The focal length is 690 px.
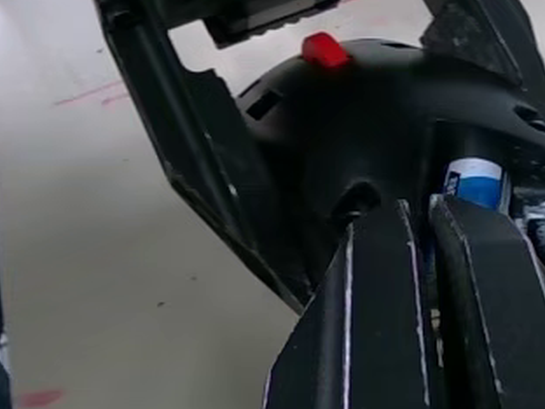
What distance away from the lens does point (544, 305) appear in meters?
0.07

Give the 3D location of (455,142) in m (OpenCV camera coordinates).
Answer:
(0.032, -0.011, 0.116)

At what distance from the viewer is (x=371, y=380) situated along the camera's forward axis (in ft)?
0.20

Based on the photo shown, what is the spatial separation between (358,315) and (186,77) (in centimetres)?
7.1

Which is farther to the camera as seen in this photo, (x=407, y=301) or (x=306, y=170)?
(x=306, y=170)

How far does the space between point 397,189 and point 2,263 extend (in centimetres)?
9.6

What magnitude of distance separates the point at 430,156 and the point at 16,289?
9.4cm

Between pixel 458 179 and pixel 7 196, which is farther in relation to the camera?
pixel 7 196

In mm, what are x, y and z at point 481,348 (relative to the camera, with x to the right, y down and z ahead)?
(19, 13, 62)

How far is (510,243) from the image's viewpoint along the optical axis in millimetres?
76

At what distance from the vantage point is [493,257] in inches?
2.86

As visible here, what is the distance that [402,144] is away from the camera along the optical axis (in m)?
0.12

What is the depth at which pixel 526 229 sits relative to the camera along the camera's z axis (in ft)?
0.36

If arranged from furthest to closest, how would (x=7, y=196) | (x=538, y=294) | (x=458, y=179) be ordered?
(x=7, y=196) > (x=458, y=179) > (x=538, y=294)

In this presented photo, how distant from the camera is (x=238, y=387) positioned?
11.8cm

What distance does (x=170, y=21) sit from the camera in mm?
144

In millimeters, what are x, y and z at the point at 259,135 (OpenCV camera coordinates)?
(-2, -14, 134)

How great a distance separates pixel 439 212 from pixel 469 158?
3.0 centimetres

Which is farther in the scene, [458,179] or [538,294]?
[458,179]

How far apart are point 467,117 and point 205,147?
4.6 centimetres

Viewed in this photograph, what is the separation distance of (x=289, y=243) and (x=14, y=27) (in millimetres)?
186

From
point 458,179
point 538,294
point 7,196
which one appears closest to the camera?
point 538,294

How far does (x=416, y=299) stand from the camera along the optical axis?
0.07 meters
